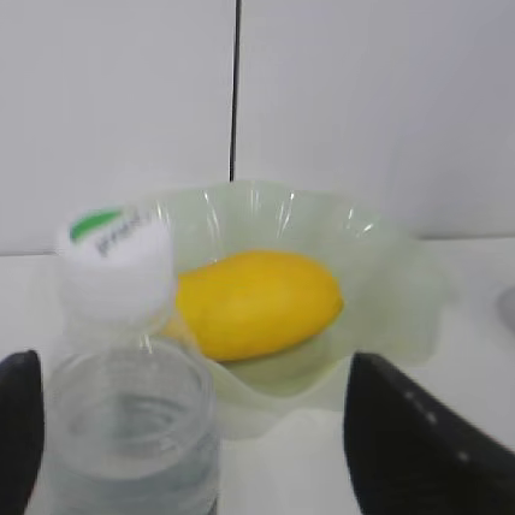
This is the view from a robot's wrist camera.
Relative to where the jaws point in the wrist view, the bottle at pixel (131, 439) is 1.7 in down.
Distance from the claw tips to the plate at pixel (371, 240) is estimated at 11.9 in.
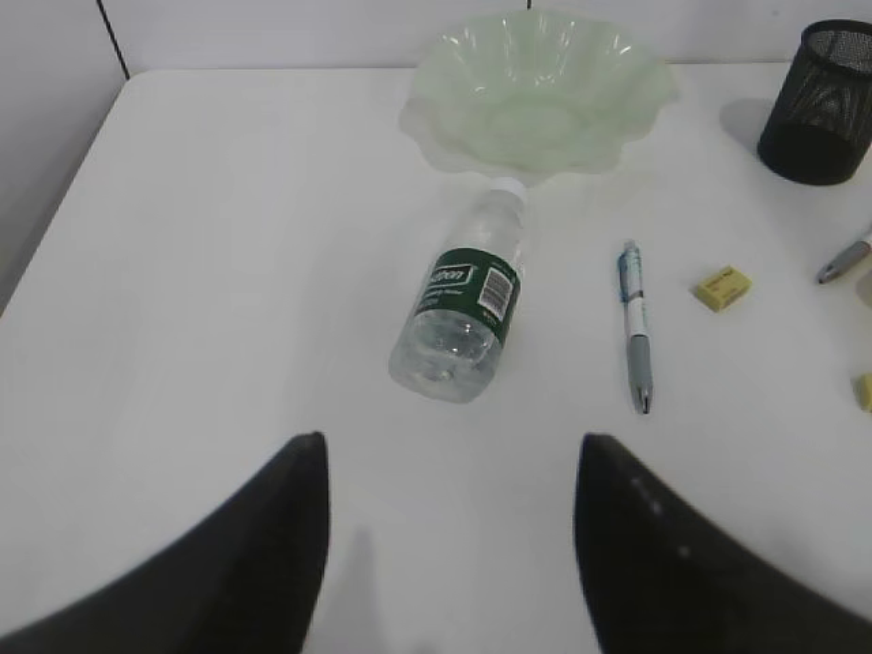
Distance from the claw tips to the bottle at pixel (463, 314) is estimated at 10.2 in.
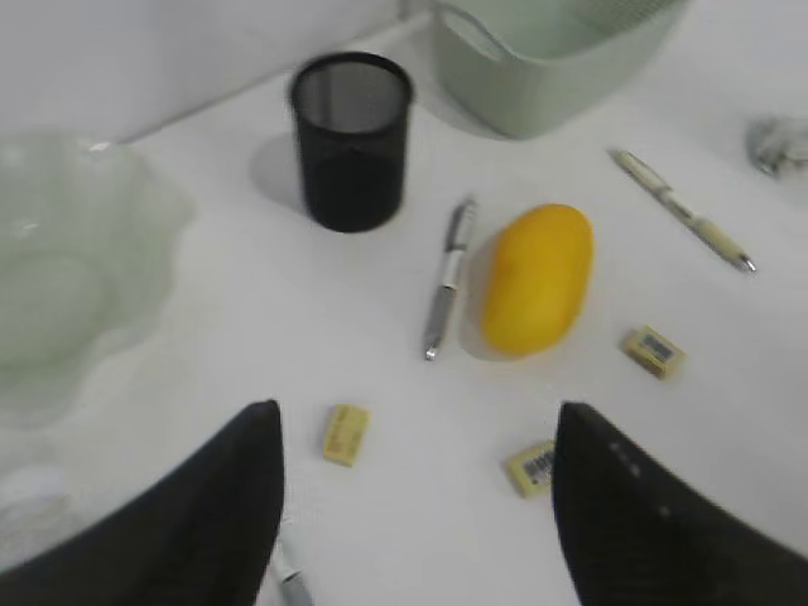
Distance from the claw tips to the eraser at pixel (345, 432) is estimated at 9.8 in.
